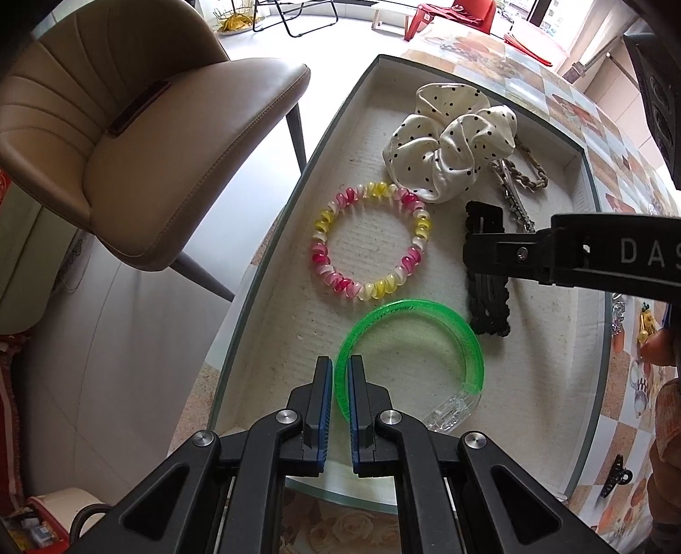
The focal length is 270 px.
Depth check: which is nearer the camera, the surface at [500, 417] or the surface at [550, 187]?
The surface at [500, 417] is closer to the camera.
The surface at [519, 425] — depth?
Roughly 12.1cm from the viewpoint.
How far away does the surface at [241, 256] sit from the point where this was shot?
Looks like 76.3cm.
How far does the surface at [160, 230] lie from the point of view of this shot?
Looks like 29.7cm.
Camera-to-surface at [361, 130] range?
Roughly 17.6cm from the viewpoint.
